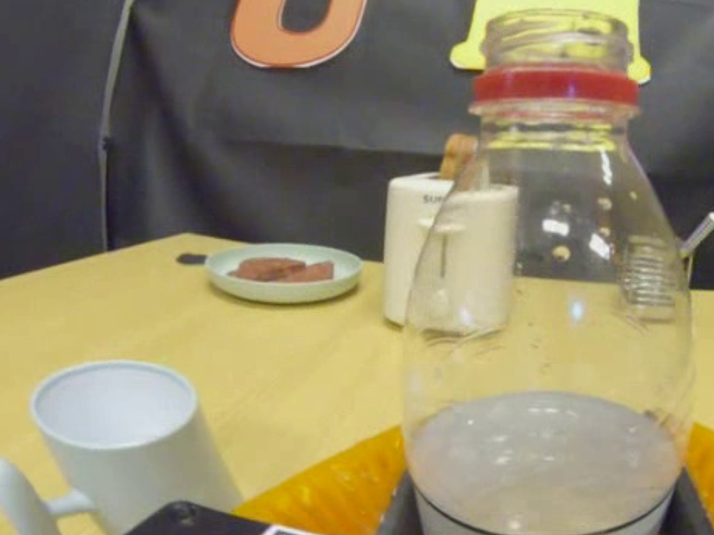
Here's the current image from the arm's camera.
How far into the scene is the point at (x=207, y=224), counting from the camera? 96.3cm
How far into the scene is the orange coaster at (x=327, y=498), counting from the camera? 10.8cm
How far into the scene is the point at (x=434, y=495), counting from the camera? 9.7cm
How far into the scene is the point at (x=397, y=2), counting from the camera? 77.8cm
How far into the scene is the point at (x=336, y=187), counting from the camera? 84.9cm
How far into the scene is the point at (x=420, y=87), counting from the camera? 78.3cm
